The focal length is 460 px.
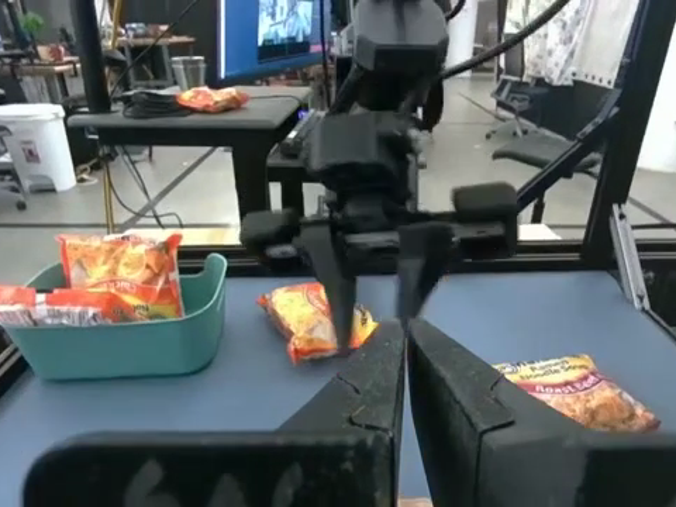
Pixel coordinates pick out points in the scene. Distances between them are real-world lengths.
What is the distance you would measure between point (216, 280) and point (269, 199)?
1.854 ft

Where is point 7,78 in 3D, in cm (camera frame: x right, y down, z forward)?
(-258.9, -137.6, 371.0)

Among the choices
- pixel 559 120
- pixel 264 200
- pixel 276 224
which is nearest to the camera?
pixel 276 224

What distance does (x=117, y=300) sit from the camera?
1.394 ft

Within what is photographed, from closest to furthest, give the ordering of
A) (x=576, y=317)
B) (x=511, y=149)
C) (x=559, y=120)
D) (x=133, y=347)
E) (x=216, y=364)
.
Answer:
(x=133, y=347) → (x=216, y=364) → (x=576, y=317) → (x=511, y=149) → (x=559, y=120)

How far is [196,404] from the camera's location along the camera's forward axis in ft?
1.433

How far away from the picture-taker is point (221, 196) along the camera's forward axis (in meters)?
3.424

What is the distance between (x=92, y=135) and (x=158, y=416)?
0.811 m

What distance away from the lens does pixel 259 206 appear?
1070 mm

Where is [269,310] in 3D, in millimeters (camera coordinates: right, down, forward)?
(-79, 67, 537)

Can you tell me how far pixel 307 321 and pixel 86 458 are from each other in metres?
0.465

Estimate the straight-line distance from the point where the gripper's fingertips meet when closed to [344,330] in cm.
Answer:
17.7

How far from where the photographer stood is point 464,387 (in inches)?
2.72

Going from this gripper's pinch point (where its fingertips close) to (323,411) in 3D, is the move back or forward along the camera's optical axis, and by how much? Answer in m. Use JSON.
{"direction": "back", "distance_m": 0.046}

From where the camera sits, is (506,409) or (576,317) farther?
(576,317)

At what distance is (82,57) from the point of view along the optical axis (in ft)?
3.323

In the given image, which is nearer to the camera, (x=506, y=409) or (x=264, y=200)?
(x=506, y=409)

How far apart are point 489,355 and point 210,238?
0.484 meters

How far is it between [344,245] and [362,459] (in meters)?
0.276

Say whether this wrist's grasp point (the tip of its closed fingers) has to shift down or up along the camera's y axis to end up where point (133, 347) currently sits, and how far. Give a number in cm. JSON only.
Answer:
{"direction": "down", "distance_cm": 6.9}

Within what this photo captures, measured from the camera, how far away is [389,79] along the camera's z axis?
290 millimetres

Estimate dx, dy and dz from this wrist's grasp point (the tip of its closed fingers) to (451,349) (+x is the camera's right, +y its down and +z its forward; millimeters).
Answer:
(5, -2, -24)

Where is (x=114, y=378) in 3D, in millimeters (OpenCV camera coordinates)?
(-226, 127, 472)

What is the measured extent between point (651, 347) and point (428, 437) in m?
0.541

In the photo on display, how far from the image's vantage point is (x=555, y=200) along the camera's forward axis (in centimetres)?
302.7

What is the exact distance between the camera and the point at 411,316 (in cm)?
27.5

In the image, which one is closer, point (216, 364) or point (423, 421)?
point (423, 421)
